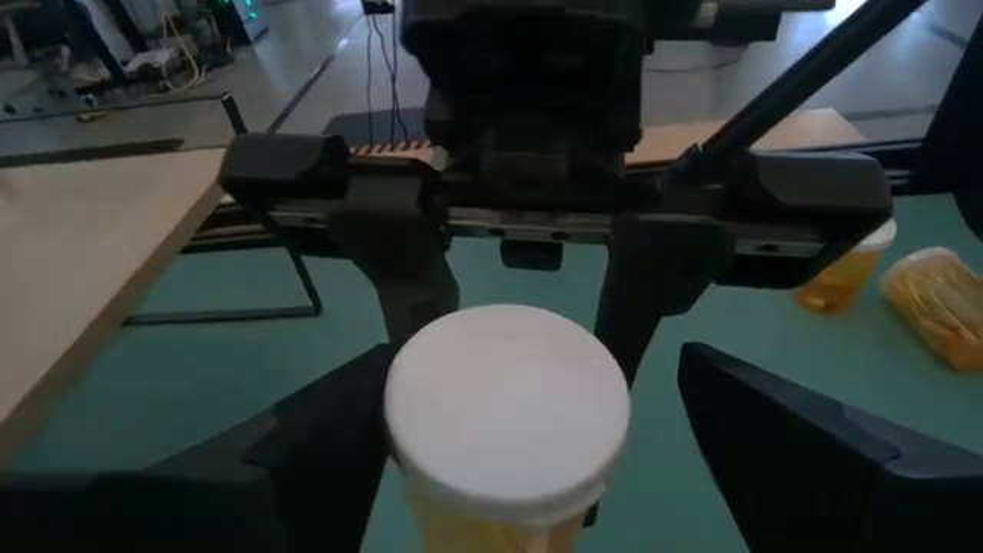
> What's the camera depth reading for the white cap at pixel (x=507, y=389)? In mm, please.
82
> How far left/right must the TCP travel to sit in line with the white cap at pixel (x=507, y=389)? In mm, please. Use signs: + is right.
-8
